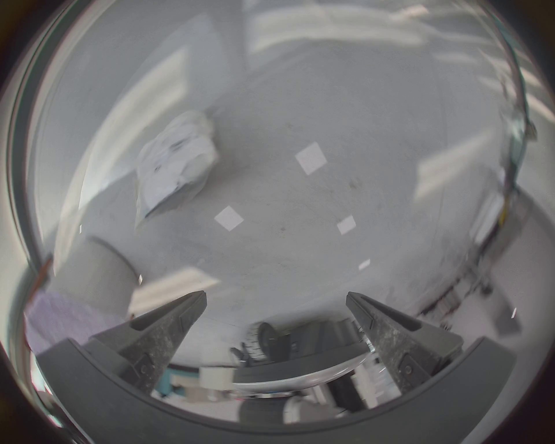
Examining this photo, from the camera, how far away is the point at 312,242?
11.07 inches

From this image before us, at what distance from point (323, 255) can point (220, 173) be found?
250mm

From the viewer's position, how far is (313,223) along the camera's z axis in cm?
25.6

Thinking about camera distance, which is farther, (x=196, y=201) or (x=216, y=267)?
(x=216, y=267)

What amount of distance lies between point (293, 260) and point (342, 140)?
23.2cm

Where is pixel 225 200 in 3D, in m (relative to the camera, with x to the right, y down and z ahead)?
(-0.075, -0.032, 0.210)

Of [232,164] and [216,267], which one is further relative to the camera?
[216,267]

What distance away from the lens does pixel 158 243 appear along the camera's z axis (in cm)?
23.4

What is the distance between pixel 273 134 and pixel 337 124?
0.087 m

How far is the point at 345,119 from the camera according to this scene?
0.533 ft

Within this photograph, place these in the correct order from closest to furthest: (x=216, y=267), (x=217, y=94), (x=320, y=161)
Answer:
(x=217, y=94) → (x=320, y=161) → (x=216, y=267)

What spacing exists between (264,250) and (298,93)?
24.9cm

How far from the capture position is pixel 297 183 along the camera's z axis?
21.0 centimetres

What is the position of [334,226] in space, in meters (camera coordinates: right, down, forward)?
(0.107, 0.007, 0.265)

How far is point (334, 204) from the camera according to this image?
9.36 inches

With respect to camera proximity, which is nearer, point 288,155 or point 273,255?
point 288,155

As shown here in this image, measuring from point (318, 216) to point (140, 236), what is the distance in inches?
12.96

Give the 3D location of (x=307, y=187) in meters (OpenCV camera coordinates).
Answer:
(0.045, -0.052, 0.215)

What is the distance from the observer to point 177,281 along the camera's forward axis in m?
0.297

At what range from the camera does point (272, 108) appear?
0.150 meters

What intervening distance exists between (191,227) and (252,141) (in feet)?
0.546

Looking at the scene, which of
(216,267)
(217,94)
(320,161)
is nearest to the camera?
(217,94)

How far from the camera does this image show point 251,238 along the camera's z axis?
255mm
